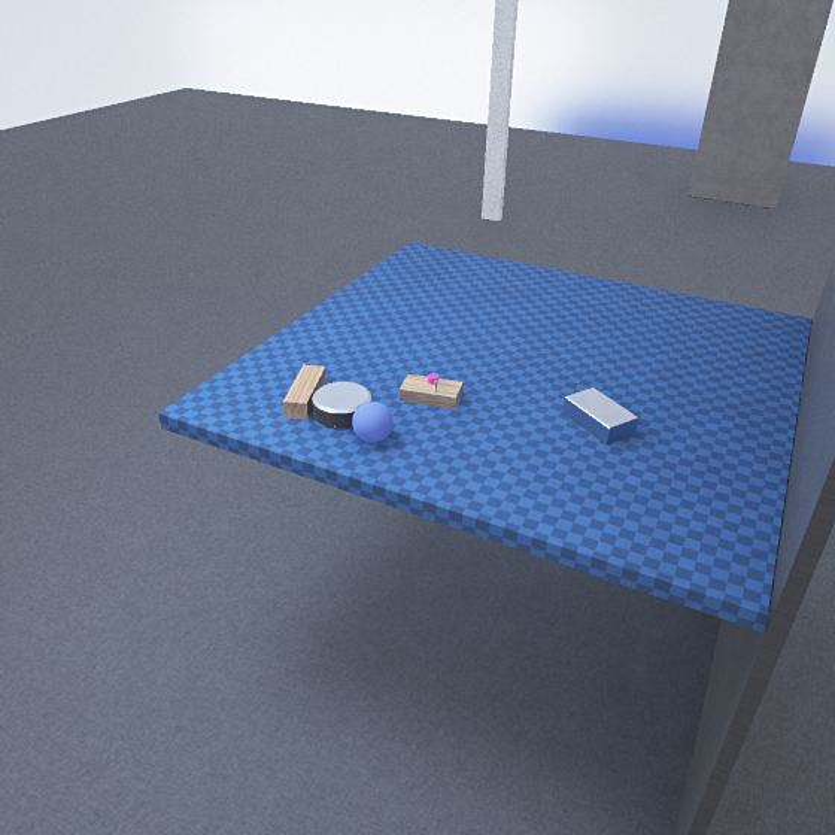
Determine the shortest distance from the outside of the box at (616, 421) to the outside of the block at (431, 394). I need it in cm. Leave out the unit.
15.5

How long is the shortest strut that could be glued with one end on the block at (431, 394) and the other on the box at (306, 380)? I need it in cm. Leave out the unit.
12.2

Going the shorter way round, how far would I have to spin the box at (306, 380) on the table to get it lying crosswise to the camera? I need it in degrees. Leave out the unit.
82

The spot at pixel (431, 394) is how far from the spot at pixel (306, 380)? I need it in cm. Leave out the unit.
19.0

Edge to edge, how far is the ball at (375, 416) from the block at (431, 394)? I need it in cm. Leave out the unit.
8.1

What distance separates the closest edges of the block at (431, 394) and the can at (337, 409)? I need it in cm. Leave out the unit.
5.0

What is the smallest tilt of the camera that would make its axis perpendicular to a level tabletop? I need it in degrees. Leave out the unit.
57

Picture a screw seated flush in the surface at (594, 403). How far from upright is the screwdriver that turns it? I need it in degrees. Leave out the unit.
0

